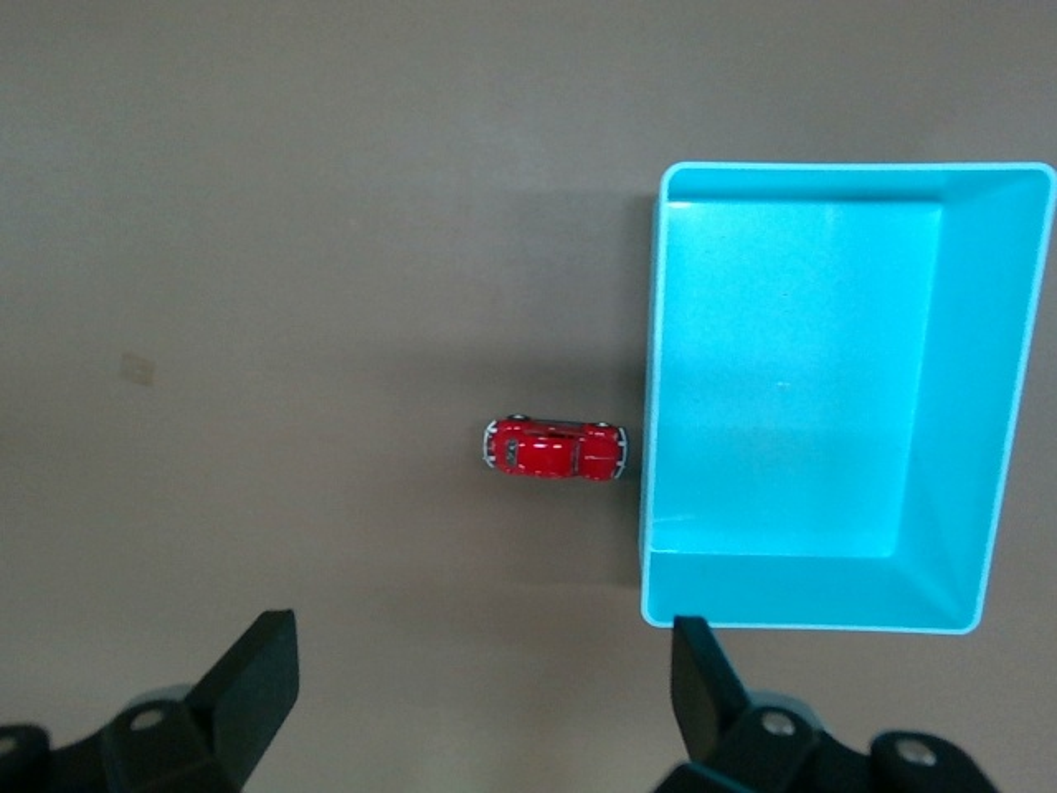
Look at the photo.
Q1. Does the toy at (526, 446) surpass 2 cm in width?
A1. yes

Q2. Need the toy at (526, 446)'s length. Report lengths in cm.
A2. around 12 cm

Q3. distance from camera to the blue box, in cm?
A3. around 50 cm

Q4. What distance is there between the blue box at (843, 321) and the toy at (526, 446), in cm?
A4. around 27 cm

